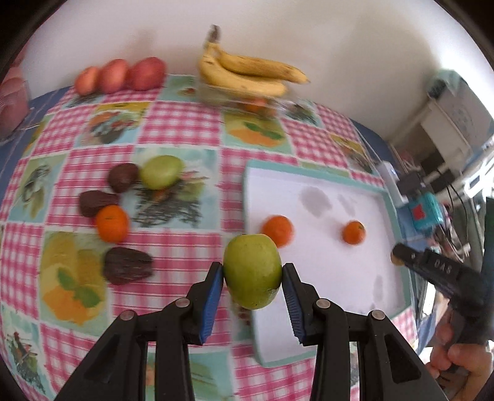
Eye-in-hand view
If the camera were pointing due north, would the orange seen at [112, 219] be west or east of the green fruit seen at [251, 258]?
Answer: west
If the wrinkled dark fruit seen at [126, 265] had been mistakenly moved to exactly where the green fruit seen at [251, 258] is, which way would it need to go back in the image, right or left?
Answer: left
